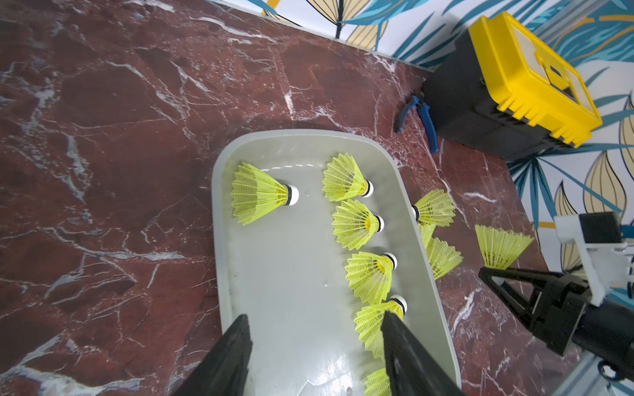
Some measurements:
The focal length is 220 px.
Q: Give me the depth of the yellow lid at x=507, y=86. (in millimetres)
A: The camera is 370 mm from the yellow lid at x=507, y=86.
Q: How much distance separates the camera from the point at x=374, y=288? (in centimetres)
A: Looks like 29.9 cm.
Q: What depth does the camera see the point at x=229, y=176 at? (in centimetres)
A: It's 24.0 cm away.
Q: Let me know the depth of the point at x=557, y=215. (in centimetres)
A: I'd say 58.9 cm.
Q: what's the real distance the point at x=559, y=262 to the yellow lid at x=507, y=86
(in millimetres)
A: About 515 mm.
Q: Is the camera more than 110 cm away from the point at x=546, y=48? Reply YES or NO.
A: NO
